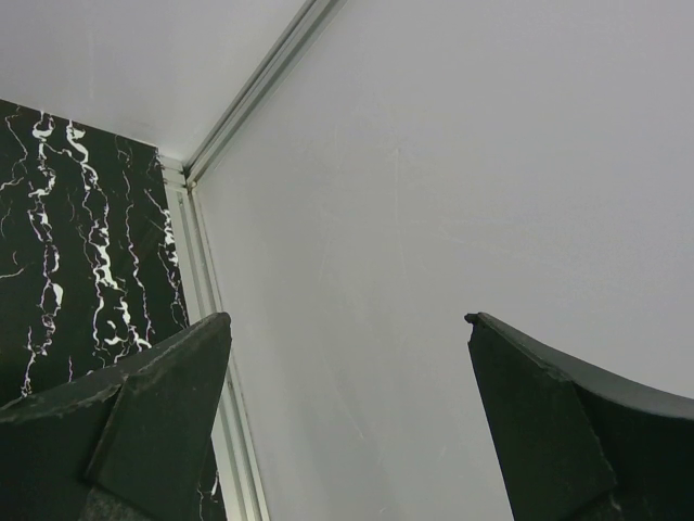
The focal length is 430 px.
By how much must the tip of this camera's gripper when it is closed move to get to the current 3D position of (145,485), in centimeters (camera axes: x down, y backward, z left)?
(2.7, 6.0, 4.2)

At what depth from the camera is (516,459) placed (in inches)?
4.18

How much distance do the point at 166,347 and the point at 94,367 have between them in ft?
1.393

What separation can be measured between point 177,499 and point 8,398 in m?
0.402

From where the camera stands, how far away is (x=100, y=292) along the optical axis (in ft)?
1.645

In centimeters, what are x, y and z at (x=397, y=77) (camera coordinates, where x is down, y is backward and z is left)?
(-21.2, -47.9, -5.2)

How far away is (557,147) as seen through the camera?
0.359m

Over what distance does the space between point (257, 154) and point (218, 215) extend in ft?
0.411

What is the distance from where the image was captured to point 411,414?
43.0 centimetres

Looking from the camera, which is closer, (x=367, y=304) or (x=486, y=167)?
(x=486, y=167)

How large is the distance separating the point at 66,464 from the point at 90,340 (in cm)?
47.3

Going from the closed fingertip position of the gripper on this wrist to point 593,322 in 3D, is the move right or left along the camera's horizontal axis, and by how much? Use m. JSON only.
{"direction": "right", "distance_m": 0.191}

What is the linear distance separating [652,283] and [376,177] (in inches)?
11.23

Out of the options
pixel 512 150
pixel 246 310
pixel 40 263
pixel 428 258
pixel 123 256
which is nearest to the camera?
pixel 512 150

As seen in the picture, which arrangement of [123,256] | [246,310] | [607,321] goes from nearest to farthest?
[607,321] < [123,256] < [246,310]

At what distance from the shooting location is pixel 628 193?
1.058 feet

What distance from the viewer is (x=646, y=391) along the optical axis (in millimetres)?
80

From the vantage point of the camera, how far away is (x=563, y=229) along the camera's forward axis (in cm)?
35.1

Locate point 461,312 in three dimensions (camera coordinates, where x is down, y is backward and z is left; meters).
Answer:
(0.045, -0.405, -0.105)

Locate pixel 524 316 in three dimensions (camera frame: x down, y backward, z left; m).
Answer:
(0.044, -0.365, -0.149)

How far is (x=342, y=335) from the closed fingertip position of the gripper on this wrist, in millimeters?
357

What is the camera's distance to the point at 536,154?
37.1 centimetres

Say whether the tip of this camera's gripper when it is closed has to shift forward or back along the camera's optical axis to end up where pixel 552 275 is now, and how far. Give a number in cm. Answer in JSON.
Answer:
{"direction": "forward", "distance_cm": 20.4}

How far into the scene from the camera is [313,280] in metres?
0.539

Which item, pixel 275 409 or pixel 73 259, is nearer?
pixel 73 259

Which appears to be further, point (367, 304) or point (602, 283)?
point (367, 304)

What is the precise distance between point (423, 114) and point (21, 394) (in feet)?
1.591
